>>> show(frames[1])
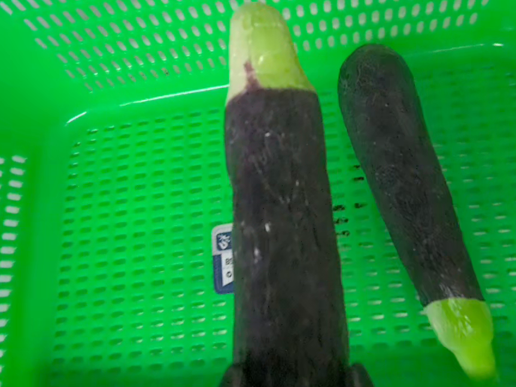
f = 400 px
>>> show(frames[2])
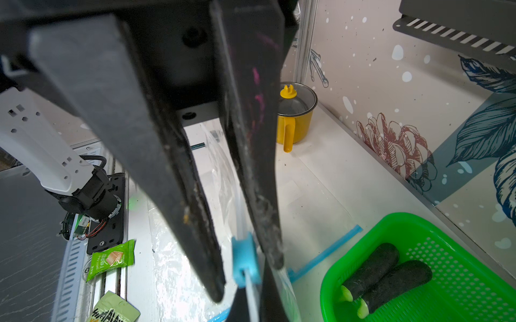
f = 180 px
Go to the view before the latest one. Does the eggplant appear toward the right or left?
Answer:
Right
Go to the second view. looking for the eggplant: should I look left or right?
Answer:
Right
